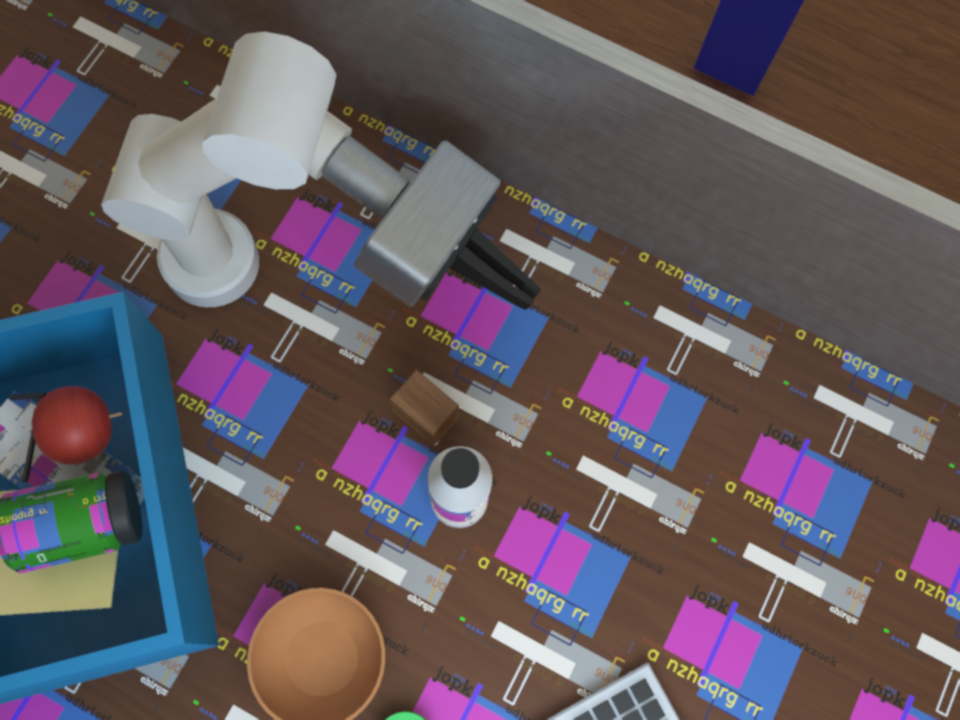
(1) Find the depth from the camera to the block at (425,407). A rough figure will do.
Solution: 90 centimetres
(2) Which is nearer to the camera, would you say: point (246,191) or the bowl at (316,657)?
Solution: The bowl at (316,657)
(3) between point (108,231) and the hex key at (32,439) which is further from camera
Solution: Point (108,231)
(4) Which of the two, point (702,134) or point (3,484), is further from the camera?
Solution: Point (3,484)
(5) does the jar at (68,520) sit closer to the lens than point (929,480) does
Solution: Yes
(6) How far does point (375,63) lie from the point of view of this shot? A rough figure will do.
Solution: 94 centimetres
